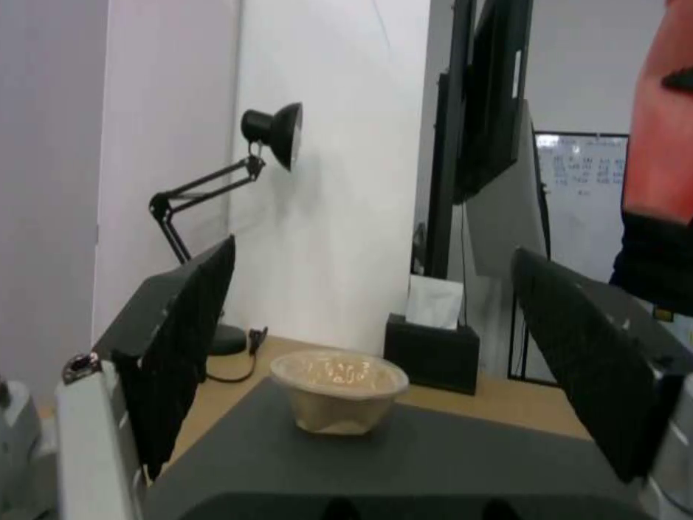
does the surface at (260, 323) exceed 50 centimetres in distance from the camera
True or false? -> true
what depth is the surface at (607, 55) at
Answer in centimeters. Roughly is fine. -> Measured from the camera, the surface at (607, 55) is 273 centimetres away.
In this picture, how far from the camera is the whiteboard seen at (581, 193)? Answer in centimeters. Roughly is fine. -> The whiteboard seen at (581, 193) sits 262 centimetres from the camera.
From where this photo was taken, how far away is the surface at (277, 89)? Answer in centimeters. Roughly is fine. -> As far as I can tell, the surface at (277, 89) is 100 centimetres from the camera.
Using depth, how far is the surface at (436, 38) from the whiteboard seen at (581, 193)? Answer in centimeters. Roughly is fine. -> As the crow flies, the surface at (436, 38) to the whiteboard seen at (581, 193) is 146 centimetres.
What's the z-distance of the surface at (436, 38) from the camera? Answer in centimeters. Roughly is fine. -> The camera is separated from the surface at (436, 38) by 302 centimetres.
